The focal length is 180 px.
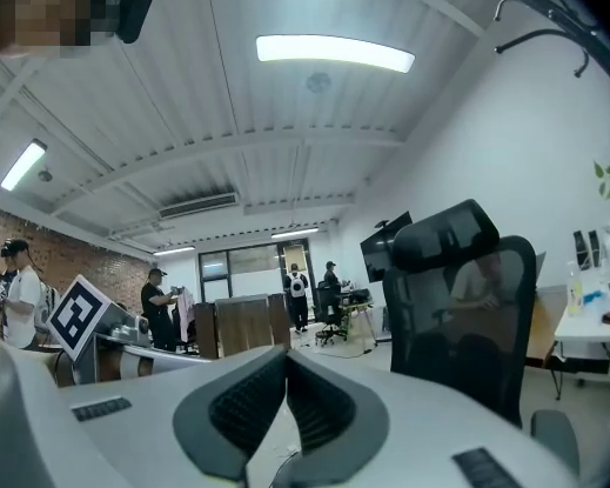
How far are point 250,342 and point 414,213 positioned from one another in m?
2.798

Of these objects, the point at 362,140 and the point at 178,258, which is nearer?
the point at 362,140

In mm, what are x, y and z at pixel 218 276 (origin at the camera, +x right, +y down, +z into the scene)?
(-2084, 774, 3862)

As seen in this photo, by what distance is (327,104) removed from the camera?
5.513 feet

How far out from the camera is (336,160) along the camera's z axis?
2.663 metres

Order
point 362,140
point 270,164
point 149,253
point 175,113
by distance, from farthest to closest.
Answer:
point 149,253, point 270,164, point 362,140, point 175,113

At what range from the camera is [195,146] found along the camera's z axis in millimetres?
1693

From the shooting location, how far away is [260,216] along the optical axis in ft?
12.228

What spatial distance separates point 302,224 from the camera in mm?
4407

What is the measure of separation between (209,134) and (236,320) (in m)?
2.314

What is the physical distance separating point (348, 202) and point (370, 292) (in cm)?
194.4

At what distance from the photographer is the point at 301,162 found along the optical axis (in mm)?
2570

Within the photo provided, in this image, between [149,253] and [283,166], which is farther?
[149,253]

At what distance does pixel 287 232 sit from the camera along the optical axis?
425.2 centimetres

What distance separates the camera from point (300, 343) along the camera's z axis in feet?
9.680

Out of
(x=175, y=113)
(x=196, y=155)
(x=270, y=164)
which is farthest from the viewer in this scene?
(x=270, y=164)

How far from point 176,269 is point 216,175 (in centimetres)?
286.9

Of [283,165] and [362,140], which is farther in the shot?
[283,165]

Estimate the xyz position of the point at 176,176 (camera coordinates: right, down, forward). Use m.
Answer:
(-1.814, -1.022, 2.107)

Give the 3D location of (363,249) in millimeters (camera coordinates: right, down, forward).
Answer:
(985, 89, 2925)

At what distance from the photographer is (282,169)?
264.5 cm

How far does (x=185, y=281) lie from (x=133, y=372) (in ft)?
15.255

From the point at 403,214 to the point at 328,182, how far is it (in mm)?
1677
